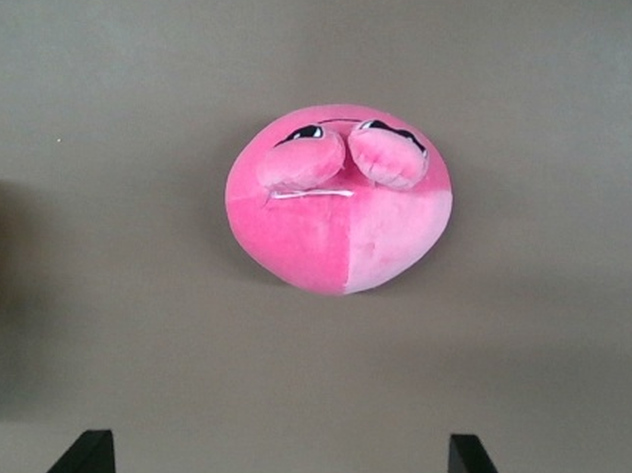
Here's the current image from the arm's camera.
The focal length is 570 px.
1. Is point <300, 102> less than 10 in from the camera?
No.
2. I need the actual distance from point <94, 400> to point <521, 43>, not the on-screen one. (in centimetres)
About 55.0 cm.
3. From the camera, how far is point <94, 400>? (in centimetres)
About 59.4 cm.
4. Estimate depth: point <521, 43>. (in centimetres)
About 51.5 cm.
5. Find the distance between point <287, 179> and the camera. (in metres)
About 0.366 m.
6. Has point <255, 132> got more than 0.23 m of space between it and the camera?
Yes.
